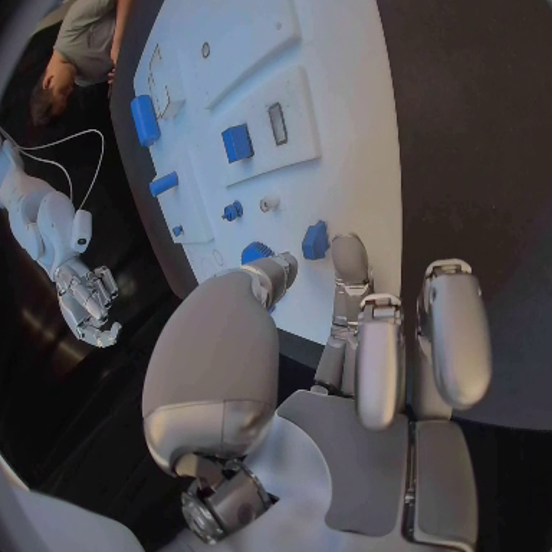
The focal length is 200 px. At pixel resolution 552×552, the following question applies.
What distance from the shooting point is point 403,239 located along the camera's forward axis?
107 millimetres

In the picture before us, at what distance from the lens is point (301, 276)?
0.19 meters

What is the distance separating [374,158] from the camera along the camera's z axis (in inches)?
3.83

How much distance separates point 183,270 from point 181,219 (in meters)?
0.20

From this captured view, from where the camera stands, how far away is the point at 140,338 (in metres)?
0.94

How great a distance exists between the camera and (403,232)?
105mm

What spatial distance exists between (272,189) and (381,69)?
0.11m

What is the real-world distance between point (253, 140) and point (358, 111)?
0.269 feet

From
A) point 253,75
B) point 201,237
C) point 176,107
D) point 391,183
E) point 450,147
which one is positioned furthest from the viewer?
point 201,237

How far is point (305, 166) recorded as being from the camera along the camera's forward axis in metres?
0.13

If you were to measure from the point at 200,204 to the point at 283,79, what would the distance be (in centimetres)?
17.5

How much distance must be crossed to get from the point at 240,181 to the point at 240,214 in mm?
30

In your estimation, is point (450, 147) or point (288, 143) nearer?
point (450, 147)

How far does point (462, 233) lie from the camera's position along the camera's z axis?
80 mm

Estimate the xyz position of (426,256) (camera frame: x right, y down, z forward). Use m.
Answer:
(0.094, -0.011, 0.101)

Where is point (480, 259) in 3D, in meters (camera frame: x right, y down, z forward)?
(0.122, -0.009, 0.077)

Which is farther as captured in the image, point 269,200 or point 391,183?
point 269,200

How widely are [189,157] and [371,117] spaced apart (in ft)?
0.70

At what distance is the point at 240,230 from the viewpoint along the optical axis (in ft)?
0.72

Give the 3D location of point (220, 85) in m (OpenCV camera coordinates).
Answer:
(-0.051, -0.127, 0.136)

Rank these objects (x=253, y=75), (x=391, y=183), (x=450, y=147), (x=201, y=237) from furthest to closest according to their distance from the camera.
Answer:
(x=201, y=237), (x=253, y=75), (x=391, y=183), (x=450, y=147)

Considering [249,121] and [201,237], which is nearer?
[249,121]

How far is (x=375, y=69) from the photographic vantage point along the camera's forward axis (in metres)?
0.07
